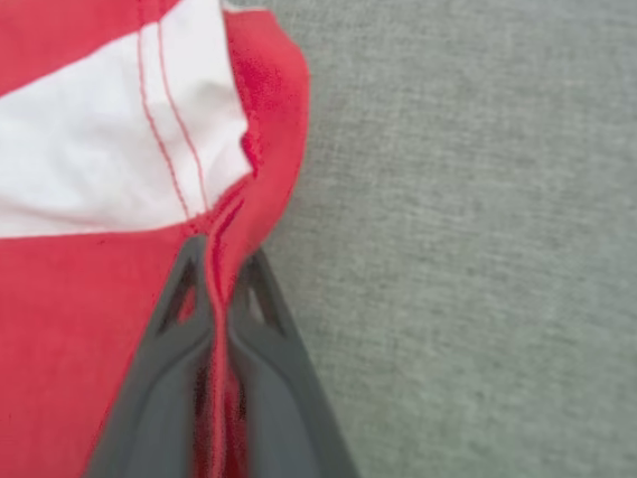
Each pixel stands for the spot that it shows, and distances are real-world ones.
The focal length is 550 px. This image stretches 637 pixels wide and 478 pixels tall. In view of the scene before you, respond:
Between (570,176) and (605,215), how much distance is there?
10 mm

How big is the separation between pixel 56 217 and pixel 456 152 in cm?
8.6

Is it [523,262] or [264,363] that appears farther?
[523,262]

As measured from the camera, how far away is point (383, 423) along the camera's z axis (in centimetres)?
10.5

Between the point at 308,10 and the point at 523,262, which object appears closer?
the point at 523,262

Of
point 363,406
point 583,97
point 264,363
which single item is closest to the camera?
point 264,363

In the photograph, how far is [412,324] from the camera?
11.2 centimetres

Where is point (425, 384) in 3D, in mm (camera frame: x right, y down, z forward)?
(19, 27, 108)

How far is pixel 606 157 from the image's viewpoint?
0.412 ft

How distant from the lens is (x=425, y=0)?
143 mm

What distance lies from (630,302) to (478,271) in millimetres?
28

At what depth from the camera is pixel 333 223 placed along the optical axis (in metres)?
0.120

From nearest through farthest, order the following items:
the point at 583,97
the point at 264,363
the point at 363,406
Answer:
the point at 264,363
the point at 363,406
the point at 583,97

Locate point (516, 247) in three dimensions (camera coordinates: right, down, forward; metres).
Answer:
(0.039, 0.002, 0.118)

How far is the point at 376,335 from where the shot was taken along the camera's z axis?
0.111 m

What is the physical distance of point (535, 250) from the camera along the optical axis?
118 mm

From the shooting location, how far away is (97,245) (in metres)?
0.105

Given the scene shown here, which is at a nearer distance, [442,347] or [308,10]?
[442,347]

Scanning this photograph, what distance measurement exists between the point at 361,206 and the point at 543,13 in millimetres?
69

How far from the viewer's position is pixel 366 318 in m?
0.112

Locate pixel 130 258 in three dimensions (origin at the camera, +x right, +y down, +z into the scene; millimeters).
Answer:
(-37, 4, 102)
